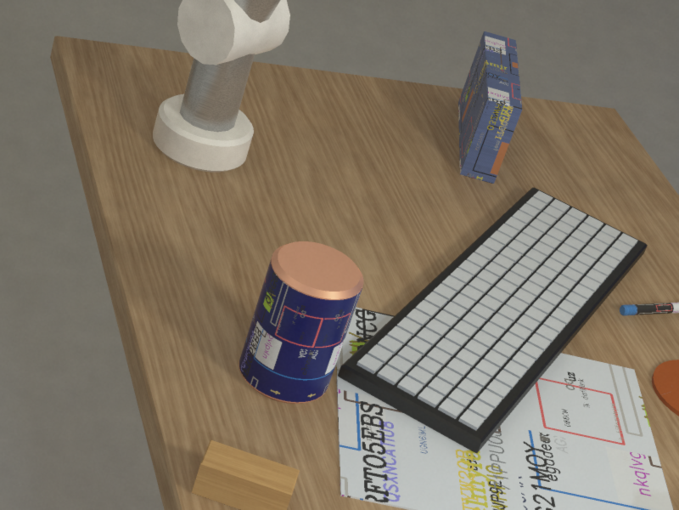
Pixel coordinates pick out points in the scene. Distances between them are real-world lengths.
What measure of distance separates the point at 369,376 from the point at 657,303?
369mm

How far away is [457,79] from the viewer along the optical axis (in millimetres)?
3611

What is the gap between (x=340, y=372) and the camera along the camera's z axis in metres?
1.396

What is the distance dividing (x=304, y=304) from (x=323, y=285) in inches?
0.83

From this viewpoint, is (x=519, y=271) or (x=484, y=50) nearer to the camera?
(x=519, y=271)

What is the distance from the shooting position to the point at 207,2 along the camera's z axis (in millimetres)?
1544

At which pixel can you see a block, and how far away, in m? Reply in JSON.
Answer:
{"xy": [244, 479], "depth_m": 1.220}

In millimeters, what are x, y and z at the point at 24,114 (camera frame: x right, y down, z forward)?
(-547, -244, 2992)

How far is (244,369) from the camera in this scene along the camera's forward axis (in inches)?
53.50

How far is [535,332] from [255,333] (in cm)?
29.5

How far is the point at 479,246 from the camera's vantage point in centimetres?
160.7

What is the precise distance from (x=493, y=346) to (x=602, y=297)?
0.171m

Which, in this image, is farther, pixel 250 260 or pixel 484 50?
pixel 484 50

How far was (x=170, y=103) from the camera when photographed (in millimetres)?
1636

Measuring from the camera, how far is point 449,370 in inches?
56.04

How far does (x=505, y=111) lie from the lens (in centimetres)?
171.6

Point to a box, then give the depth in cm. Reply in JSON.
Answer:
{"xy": [489, 107], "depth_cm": 171.5}

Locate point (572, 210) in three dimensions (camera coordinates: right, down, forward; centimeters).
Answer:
(23.2, -4.4, 172.0)

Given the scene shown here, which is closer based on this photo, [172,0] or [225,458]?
[225,458]
